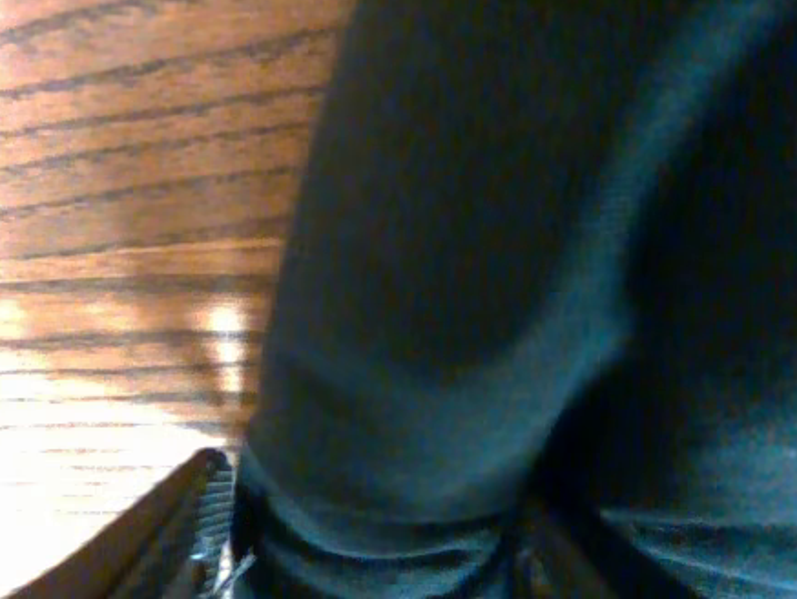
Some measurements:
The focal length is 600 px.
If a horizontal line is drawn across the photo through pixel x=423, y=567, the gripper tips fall above it.
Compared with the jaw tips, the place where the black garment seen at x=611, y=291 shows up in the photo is higher.
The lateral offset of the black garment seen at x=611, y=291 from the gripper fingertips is 3.4cm to the right.
